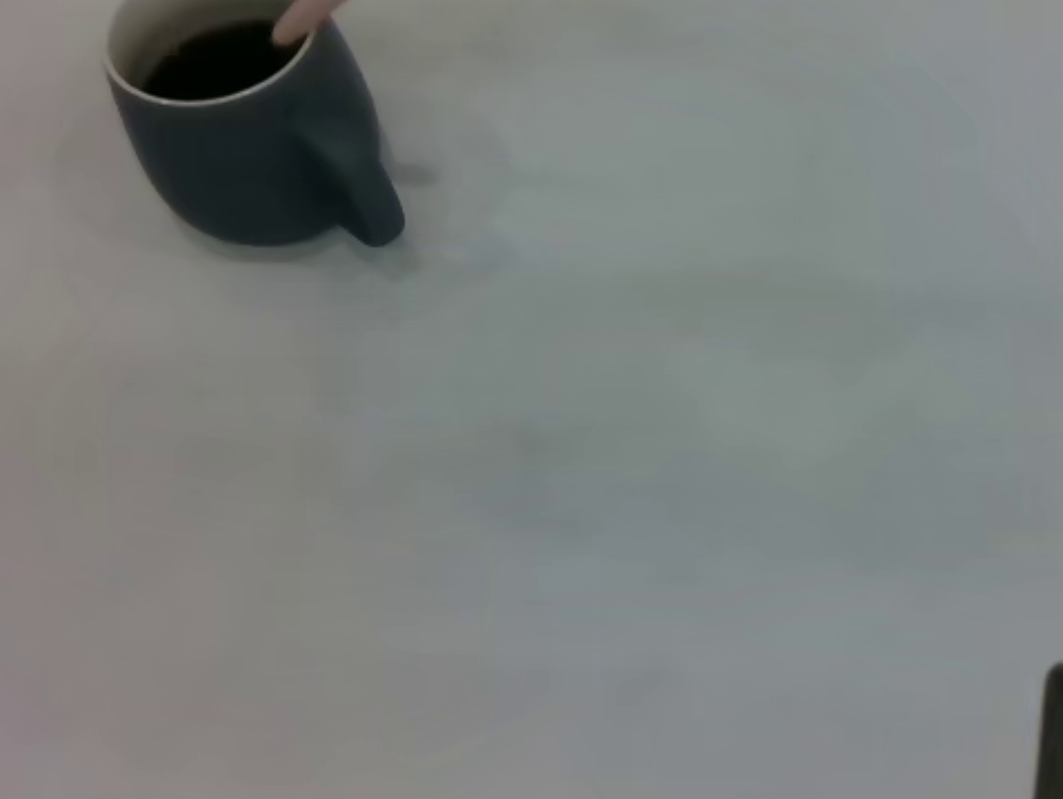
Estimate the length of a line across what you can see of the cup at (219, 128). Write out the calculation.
True span ≈ 9.2 cm
Edges: (141, 161), (359, 71)
Apparent span = sqrt((359 - 141)^2 + (161 - 71)^2) = 236 px
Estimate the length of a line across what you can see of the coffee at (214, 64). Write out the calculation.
True span ≈ 5.3 cm
Edges: (143, 89), (276, 44)
Apparent span = sqrt((276 - 143)^2 + (89 - 44)^2) = 140 px
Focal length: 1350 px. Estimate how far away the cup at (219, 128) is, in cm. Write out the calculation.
Distance = focal length * true span / apparent span = 1350 * 9.2 / 236 = 52.6 cm
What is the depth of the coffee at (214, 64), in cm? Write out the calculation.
Distance = focal length * true span / apparent span = 1350 * 5.3 / 140 = 51.1 cm
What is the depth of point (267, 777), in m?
0.47
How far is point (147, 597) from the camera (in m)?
0.50
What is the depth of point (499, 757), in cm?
47.2
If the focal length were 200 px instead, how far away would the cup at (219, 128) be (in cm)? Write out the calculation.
Distance = focal length * true span / apparent span = 200 * 9.2 / 236 = 7.8 cm
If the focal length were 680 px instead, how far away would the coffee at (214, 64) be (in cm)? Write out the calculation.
Distance = focal length * true span / apparent span = 680 * 5.3 / 140 = 25.7 cm
